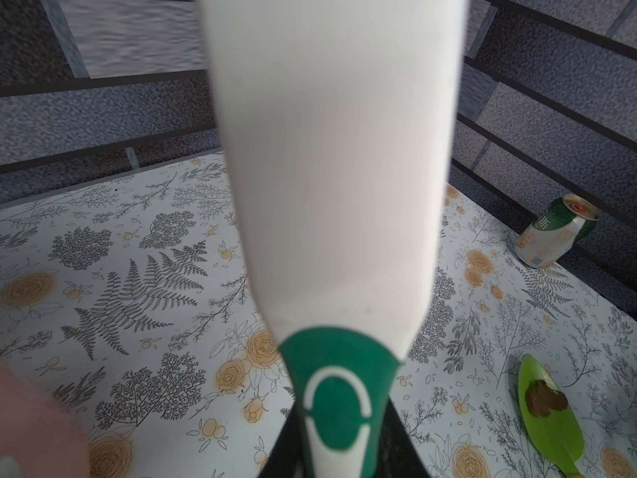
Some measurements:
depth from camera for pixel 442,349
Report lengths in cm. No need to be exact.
Around 33 cm
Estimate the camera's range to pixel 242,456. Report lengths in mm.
Around 242 mm
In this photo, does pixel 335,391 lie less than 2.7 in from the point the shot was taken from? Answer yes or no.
Yes
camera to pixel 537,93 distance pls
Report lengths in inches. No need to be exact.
Around 18 in
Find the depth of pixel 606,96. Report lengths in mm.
Around 386 mm
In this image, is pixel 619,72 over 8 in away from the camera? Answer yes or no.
Yes
